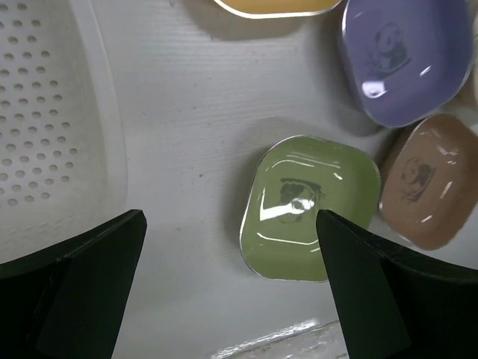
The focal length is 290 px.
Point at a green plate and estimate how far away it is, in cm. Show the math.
Position in the image: (308, 175)
Endpoints: (292, 279), (329, 141)
Apparent size = √((329 - 292)² + (279 - 141)²) = 143 px
Real size ≈ 14.3 cm
Distance = focal length · real size / apparent size = 290 · 14.3 / 143 = 29.0 cm
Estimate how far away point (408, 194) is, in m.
0.356
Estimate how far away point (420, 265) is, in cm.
7.6
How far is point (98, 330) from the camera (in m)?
0.102
